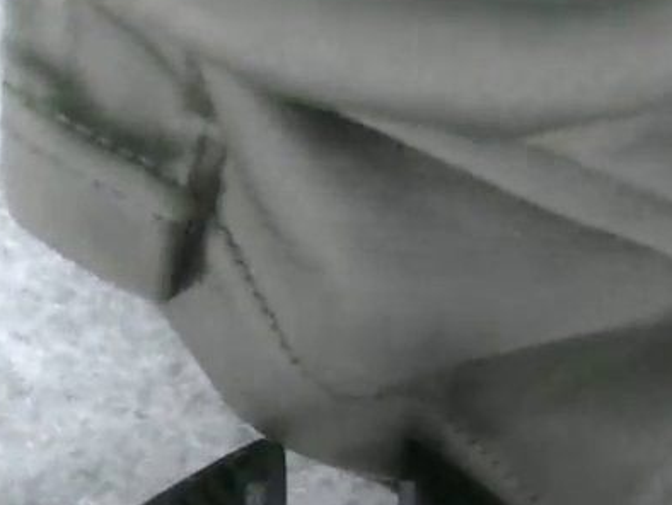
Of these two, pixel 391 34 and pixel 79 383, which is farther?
pixel 79 383

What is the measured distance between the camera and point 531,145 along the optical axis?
0.10m

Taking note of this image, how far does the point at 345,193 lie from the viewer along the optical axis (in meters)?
0.10

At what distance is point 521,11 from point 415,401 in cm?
5.6

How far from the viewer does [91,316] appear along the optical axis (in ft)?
0.40

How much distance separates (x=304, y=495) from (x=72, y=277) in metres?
0.05

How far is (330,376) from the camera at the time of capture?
11.7 cm

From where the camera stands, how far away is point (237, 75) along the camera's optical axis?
0.325ft

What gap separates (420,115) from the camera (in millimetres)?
93

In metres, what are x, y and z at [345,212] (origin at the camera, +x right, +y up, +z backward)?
(0.001, 0.005, -0.104)

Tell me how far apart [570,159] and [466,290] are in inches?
0.91

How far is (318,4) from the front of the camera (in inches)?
3.55

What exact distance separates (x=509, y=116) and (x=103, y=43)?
0.174 feet

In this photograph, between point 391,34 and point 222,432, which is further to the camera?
point 222,432

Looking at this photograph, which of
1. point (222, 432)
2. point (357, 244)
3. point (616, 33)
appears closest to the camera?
point (616, 33)

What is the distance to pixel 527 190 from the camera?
99 millimetres

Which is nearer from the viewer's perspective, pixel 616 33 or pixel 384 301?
pixel 616 33

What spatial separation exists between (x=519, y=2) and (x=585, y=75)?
0.01 m

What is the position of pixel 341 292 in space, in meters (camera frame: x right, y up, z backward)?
(0.001, -0.006, -0.109)

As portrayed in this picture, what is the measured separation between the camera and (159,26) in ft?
0.31

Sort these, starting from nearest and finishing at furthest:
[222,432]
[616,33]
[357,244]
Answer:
[616,33] < [357,244] < [222,432]

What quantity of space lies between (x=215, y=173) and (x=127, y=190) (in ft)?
0.04

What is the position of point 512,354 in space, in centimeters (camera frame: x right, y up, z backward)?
(2.5, -1.4, -10.9)
